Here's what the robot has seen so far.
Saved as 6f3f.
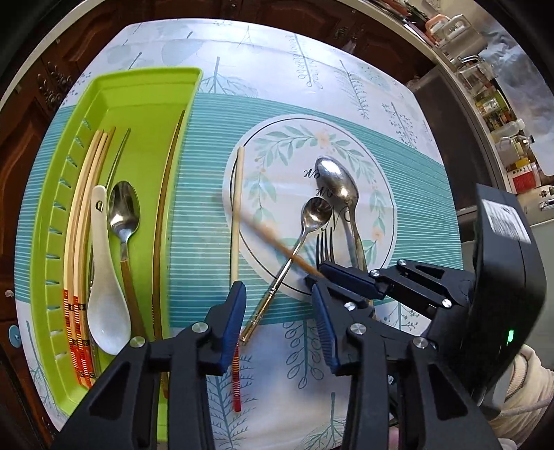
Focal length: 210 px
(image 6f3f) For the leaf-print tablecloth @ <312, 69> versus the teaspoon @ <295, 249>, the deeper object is the leaf-print tablecloth.
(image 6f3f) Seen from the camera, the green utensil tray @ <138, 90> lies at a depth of 13.8 cm.
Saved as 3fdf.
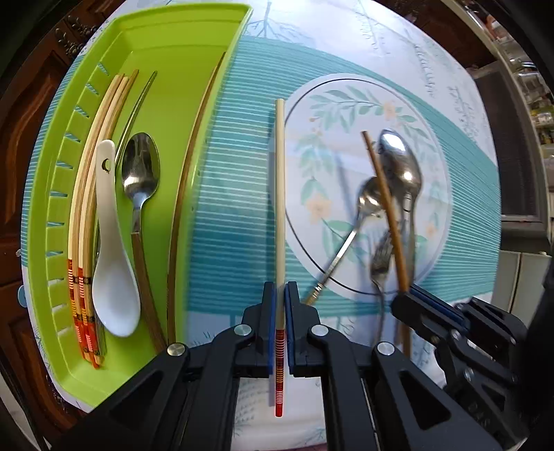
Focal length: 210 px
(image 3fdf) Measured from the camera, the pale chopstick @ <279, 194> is 12.5 cm away.
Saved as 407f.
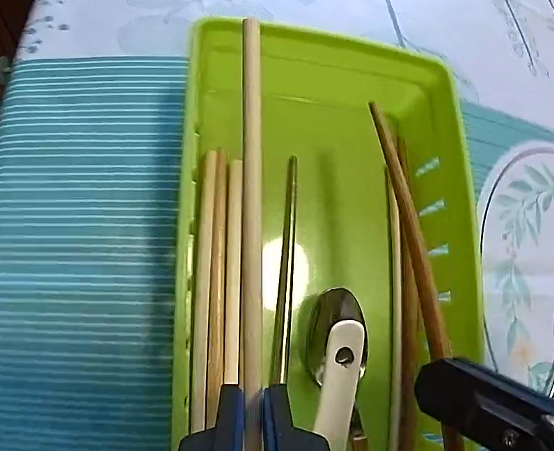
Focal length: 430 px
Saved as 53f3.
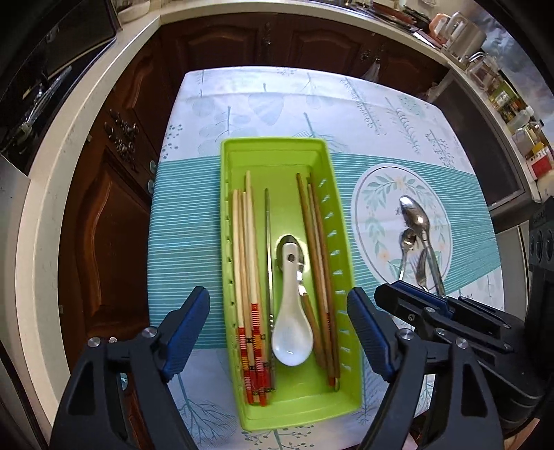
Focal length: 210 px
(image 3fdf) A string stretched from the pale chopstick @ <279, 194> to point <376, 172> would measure 7.8 cm.
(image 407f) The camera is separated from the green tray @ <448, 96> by 17.9 cm.
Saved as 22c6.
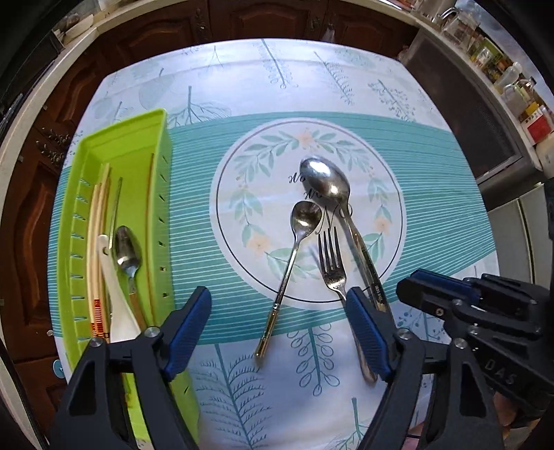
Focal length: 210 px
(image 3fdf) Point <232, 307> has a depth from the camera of 13.0 cm.
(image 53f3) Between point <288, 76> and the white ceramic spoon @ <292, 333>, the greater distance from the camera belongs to point <288, 76>.
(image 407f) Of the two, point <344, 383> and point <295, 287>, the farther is point <295, 287>.
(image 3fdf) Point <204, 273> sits 12.5 cm from the camera.
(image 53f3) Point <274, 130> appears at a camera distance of 27.8 cm.
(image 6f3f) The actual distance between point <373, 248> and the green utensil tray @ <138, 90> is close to 29.3 cm.
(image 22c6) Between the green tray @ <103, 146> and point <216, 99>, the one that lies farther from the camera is point <216, 99>.
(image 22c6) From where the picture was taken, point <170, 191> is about 18.6 cm away.
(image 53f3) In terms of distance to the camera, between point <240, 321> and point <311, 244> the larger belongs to point <311, 244>.
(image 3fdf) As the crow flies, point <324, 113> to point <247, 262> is 11.9 cm.
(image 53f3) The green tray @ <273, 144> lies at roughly 22.3 cm from the camera.
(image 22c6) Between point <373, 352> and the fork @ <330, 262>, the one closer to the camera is point <373, 352>.
